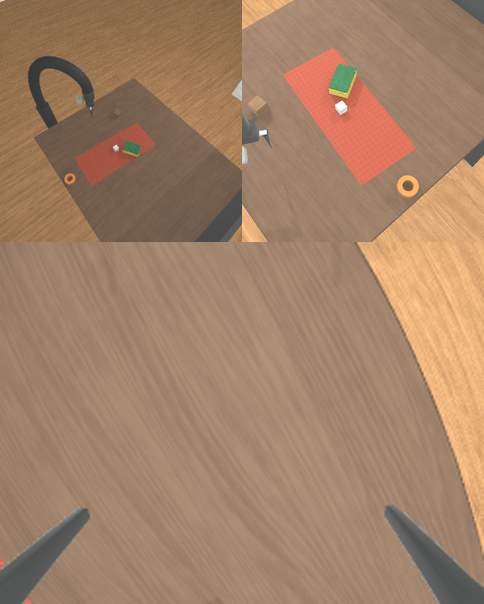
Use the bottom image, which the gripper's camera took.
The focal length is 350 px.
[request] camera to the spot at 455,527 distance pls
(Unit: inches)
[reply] Approx. 7.3 in.
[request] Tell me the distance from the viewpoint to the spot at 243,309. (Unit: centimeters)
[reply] Approx. 16.7 cm.
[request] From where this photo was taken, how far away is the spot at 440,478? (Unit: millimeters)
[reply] Approx. 180 mm.
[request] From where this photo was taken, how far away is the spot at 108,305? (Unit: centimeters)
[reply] Approx. 16.9 cm.
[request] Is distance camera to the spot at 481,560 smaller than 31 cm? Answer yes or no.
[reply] Yes.
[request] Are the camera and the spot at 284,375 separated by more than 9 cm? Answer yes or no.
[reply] Yes.
